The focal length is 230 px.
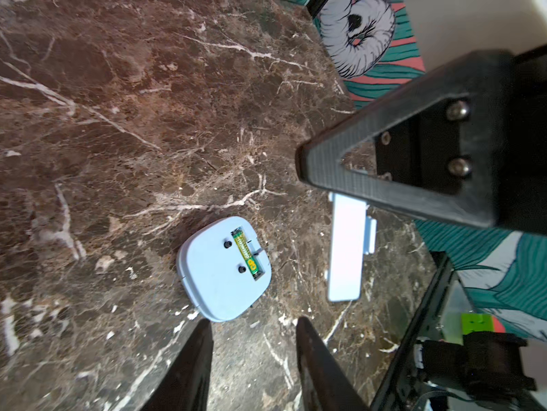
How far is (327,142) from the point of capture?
0.312 feet

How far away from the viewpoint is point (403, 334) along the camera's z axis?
0.46 meters

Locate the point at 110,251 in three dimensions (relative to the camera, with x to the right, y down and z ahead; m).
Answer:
(-0.159, 0.042, 0.211)

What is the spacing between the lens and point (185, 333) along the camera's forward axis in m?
0.23

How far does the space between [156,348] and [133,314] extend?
38 mm

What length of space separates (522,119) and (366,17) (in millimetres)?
664

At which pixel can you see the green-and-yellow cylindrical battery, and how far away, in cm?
[247,253], 25.9 cm

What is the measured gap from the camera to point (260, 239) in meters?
0.32

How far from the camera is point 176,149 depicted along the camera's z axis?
281 millimetres

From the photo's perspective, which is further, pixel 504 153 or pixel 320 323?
pixel 320 323

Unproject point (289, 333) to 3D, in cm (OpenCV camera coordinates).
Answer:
(1.9, 15.7, 30.8)

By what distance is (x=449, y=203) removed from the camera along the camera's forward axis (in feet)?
0.33

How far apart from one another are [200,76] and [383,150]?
306 millimetres

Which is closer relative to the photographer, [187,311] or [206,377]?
[206,377]

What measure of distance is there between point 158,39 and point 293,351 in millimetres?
439

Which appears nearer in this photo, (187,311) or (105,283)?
(105,283)

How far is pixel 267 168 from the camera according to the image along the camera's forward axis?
366 millimetres

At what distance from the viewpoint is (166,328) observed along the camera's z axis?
22.4 centimetres
